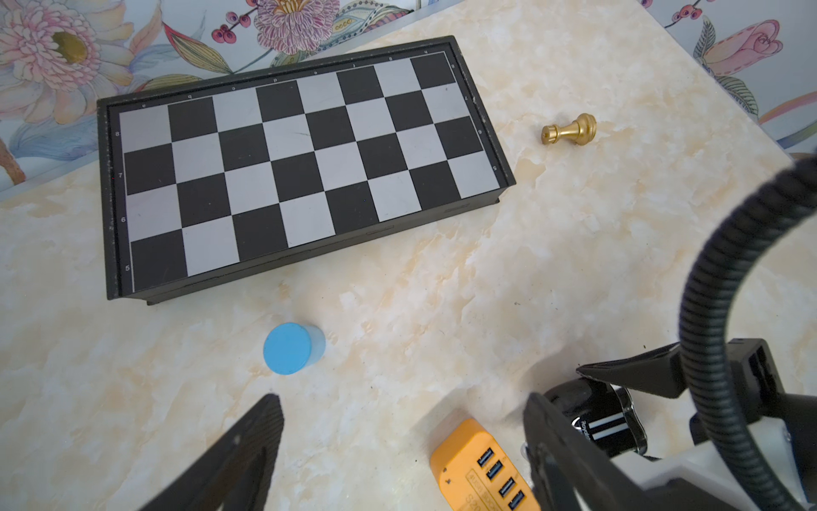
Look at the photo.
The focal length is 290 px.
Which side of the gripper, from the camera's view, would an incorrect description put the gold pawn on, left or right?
left
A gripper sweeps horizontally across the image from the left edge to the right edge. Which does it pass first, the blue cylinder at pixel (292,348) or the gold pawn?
the blue cylinder
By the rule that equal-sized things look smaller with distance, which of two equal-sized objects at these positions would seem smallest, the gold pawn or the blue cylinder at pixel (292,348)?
the gold pawn
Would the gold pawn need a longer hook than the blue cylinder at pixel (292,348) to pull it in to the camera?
yes
